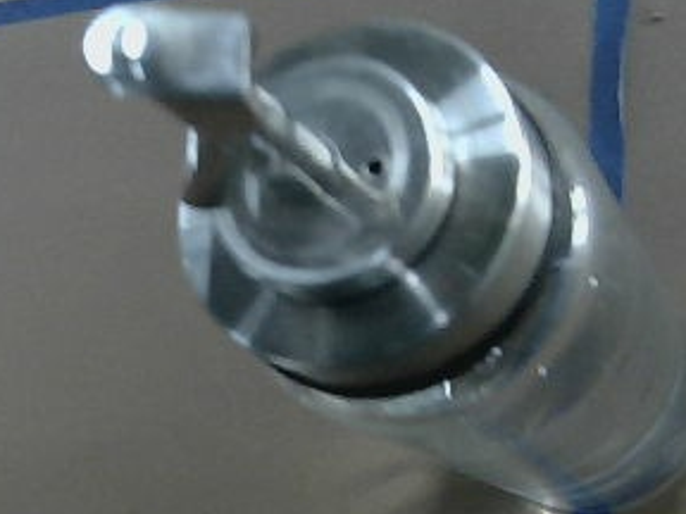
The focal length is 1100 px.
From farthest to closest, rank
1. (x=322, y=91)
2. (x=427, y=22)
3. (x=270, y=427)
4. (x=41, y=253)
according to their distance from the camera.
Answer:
1. (x=41, y=253)
2. (x=427, y=22)
3. (x=270, y=427)
4. (x=322, y=91)

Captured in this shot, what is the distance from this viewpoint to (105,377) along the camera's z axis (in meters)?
0.333

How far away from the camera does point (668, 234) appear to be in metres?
0.291

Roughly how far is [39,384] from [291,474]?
9.2 cm

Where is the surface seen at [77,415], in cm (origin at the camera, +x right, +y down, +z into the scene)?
(-8.2, 4.9, 33.3)

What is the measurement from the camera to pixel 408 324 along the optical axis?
0.501 ft

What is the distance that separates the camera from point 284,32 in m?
0.349

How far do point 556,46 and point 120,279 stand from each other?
14.7 centimetres

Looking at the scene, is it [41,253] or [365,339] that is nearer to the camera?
[365,339]

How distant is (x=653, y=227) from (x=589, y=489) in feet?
0.255

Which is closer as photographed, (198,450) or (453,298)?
(453,298)

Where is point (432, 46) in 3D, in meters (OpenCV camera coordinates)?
(0.012, -0.029, 0.153)

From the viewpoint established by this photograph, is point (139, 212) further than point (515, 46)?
Yes

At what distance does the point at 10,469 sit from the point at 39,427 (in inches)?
0.64

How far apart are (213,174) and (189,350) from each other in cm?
19.3

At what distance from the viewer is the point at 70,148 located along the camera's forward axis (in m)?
0.365

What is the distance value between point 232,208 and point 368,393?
37 mm

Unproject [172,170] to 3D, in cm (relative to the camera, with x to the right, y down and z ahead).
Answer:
(-5.4, -2.8, 34.9)

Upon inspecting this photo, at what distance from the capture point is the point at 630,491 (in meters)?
0.261

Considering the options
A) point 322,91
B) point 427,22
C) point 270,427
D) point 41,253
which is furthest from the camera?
point 41,253

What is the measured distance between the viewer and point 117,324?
1.108 ft

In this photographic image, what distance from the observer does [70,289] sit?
1.141 feet

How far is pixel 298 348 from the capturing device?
15.7 cm
